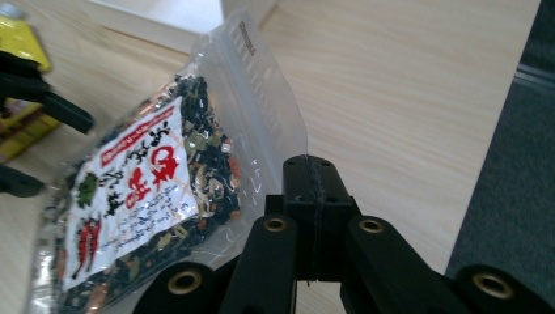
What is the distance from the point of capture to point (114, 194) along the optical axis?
0.222m

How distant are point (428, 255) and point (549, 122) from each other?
1.155 meters

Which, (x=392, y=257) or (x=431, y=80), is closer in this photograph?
(x=392, y=257)

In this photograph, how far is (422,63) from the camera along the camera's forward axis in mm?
290

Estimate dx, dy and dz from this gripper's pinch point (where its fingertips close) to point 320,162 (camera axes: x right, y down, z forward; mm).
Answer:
(9, -4, 5)

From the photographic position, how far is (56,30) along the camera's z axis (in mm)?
376

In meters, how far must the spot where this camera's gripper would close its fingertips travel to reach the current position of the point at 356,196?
0.135

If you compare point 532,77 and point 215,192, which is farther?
point 532,77

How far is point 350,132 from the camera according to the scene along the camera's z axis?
0.261 m

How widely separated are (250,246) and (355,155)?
0.201 meters

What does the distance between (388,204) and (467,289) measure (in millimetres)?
181

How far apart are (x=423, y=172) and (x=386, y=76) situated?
0.350ft

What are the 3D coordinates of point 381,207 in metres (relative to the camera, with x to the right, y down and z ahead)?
(0.083, 0.040, 0.227)

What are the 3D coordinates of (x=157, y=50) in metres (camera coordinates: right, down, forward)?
(-0.143, -0.127, 0.338)

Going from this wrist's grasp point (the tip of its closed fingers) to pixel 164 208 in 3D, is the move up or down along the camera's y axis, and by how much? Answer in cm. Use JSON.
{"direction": "down", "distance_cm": 3.0}

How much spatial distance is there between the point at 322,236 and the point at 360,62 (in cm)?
26.2

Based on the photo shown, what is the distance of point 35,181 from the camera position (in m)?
0.211

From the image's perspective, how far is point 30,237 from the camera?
247 mm

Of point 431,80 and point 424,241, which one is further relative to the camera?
point 431,80

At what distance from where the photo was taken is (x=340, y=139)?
0.258 metres

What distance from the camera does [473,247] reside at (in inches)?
33.24

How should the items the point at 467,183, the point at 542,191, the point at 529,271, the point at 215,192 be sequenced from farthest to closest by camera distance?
the point at 542,191 > the point at 529,271 > the point at 467,183 > the point at 215,192

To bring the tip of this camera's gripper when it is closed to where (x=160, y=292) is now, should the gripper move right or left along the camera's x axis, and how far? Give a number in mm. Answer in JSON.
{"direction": "left", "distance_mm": 31}

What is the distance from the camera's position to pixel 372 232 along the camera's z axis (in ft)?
0.231

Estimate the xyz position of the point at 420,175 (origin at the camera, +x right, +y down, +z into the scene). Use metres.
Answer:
(0.119, 0.016, 0.236)

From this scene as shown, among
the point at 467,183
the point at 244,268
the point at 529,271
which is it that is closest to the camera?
the point at 244,268

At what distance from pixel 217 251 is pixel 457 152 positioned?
21.3 cm
